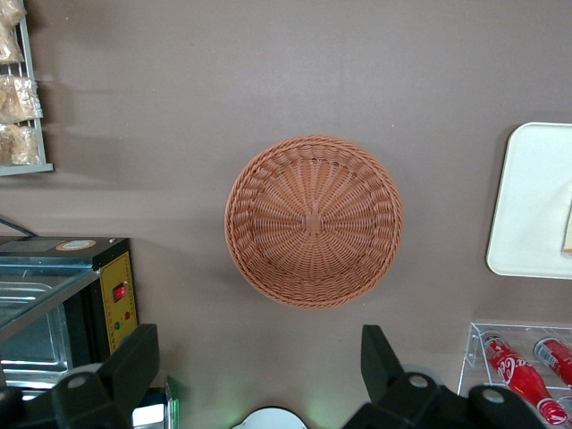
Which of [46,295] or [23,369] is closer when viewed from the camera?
[46,295]

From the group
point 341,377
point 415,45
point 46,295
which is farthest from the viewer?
point 341,377

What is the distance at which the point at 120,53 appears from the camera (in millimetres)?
579

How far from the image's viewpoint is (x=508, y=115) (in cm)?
56.6

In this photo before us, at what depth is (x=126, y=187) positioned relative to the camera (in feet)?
2.07

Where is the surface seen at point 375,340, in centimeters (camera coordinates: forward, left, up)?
(12.9, -3.3, -4.5)

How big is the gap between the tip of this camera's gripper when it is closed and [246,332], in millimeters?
555

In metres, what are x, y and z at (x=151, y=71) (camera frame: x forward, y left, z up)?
(0.583, 0.232, 0.249)

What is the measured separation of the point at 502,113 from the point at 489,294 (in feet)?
1.05

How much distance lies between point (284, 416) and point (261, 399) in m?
0.06

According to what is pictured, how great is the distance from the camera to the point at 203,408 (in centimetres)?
73.5

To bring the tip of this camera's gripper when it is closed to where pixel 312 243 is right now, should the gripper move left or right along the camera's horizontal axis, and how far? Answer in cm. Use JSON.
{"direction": "right", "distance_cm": 5.5}

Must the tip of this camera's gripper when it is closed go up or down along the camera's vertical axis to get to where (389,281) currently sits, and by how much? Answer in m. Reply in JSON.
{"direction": "down", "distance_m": 0.064}

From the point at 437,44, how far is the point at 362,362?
564 millimetres

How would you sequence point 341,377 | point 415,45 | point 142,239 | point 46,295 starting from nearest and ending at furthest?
point 46,295 → point 415,45 → point 142,239 → point 341,377

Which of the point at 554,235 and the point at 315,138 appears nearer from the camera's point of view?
the point at 315,138

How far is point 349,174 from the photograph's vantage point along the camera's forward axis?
591 millimetres

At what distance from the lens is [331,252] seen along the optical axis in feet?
2.04

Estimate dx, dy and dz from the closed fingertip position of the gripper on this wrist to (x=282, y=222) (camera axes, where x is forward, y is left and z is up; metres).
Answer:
(0.453, -0.002, 0.046)

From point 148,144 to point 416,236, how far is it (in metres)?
0.50

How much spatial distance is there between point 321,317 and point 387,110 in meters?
0.40

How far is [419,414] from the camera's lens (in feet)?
0.29

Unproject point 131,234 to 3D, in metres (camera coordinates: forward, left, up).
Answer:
(0.653, 0.296, -0.029)

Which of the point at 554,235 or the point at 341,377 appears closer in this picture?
the point at 554,235

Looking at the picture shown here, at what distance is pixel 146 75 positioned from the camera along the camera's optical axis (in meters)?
0.58

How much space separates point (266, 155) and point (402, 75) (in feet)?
0.84

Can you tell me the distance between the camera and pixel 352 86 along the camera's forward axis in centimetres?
57.0
